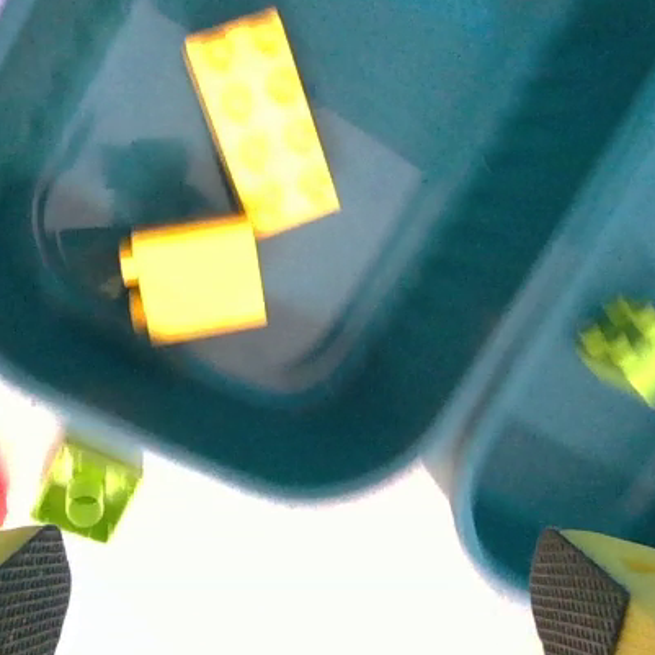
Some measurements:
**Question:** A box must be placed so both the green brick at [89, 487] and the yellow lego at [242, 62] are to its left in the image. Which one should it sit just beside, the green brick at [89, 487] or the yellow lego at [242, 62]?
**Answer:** the yellow lego

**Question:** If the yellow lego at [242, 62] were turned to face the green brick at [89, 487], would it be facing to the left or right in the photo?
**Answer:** left

